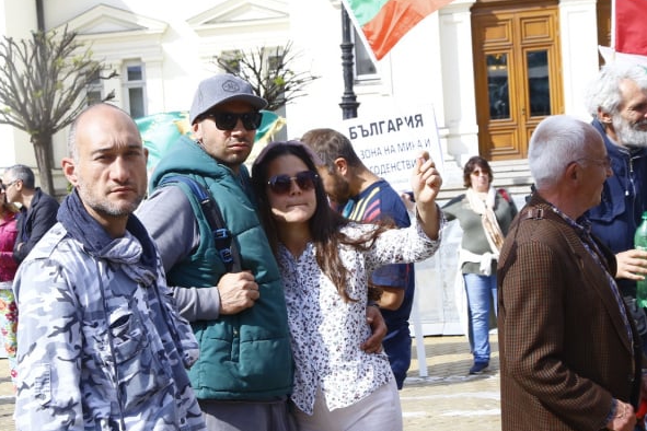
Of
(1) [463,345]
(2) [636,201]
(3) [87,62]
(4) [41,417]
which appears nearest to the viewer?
(4) [41,417]

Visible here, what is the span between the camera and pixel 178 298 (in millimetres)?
3564

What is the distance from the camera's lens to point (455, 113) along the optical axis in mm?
29060

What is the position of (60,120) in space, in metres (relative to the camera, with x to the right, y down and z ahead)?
(-7.61, -2.74, 32.75)

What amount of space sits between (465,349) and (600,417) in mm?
9393

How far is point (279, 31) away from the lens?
121 feet

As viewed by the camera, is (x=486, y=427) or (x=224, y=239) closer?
(x=224, y=239)

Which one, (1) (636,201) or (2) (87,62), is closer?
(1) (636,201)

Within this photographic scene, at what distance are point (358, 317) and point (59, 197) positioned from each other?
3101 centimetres

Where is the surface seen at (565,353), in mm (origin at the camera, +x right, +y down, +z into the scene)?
(766, 439, 3619)

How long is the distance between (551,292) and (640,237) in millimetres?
1248

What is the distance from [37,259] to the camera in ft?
9.48

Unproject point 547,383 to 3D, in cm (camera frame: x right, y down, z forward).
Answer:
(70, 52, 356)

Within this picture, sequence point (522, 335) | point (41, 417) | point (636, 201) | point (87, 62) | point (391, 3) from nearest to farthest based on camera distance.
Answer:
point (41, 417), point (522, 335), point (636, 201), point (391, 3), point (87, 62)

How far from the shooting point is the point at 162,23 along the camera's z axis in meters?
37.5

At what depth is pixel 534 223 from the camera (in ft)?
12.1

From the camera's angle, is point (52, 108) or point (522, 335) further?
point (52, 108)

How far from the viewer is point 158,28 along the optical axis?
37.4 m

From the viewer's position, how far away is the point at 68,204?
3026mm

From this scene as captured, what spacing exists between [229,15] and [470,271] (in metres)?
27.0

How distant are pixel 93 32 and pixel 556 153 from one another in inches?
1413

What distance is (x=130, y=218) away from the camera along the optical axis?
319 cm

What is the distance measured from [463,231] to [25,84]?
2343 cm
